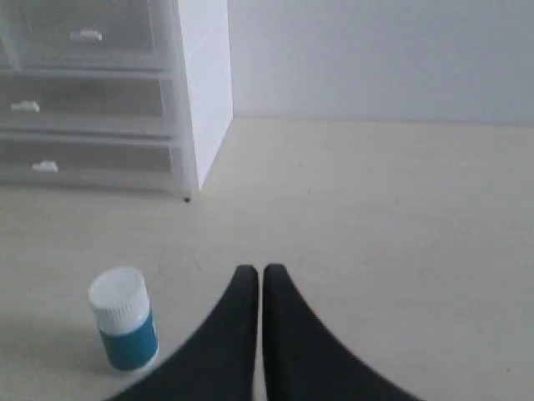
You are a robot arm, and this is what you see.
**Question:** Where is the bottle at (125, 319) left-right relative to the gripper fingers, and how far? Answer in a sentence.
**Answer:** The lateral move that lines the hand up with the bottle at (125, 319) is 9.0 cm left.

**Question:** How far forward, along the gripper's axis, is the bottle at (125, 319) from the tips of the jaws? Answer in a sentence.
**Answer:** The axial distance from the jaws to the bottle at (125, 319) is 12.4 cm.

